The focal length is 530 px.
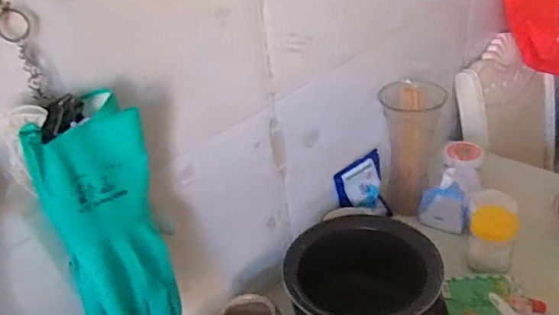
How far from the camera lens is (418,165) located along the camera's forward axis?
39.08 inches

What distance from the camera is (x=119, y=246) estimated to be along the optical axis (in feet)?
1.914

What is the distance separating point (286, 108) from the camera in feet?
2.624

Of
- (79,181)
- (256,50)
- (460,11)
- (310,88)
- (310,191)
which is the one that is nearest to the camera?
(79,181)

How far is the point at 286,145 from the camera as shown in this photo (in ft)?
2.712

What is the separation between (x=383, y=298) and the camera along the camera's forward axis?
828mm

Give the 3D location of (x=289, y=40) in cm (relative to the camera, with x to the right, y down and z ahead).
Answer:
(1.4, -16.6, 75.7)

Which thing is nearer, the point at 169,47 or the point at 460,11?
the point at 169,47

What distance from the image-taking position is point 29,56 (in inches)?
19.67

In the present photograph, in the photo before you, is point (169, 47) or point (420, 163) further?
point (420, 163)

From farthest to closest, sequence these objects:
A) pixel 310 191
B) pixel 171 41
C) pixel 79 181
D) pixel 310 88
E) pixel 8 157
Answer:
pixel 310 191 → pixel 310 88 → pixel 171 41 → pixel 79 181 → pixel 8 157

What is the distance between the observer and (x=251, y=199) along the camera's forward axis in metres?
0.813

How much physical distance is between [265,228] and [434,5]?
53.0 centimetres

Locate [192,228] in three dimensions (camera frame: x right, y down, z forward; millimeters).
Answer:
(-121, 99, 729)

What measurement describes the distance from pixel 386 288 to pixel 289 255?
0.528ft

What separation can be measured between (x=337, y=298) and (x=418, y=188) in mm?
286

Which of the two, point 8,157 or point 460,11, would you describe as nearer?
point 8,157

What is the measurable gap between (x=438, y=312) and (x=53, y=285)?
0.539m

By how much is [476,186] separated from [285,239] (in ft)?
1.286

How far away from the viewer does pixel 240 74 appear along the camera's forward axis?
2.342 ft

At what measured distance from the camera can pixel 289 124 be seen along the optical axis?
0.816 metres

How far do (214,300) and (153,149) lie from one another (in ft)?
0.967

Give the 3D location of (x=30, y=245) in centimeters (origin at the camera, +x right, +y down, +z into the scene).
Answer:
(-27.4, 9.6, 58.2)
